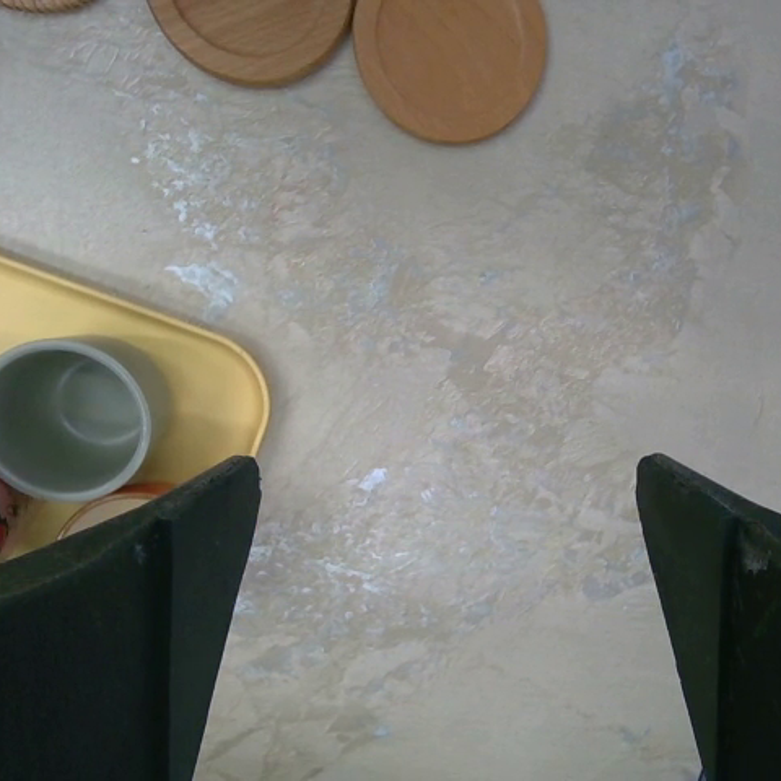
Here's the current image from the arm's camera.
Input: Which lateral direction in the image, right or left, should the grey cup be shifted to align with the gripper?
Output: right
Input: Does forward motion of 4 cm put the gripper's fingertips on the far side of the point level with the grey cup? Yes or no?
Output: no
